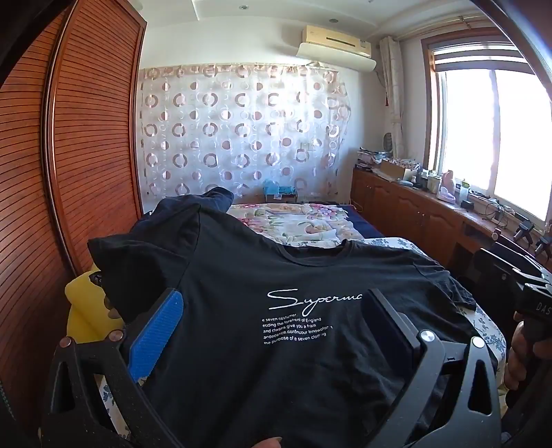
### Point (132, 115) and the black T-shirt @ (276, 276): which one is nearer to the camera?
It's the black T-shirt @ (276, 276).

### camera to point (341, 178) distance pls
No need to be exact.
Looks like 2.1 m.

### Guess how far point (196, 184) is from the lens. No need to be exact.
Close to 1.9 m.

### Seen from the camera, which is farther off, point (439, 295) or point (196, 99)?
Point (196, 99) is the more distant one.

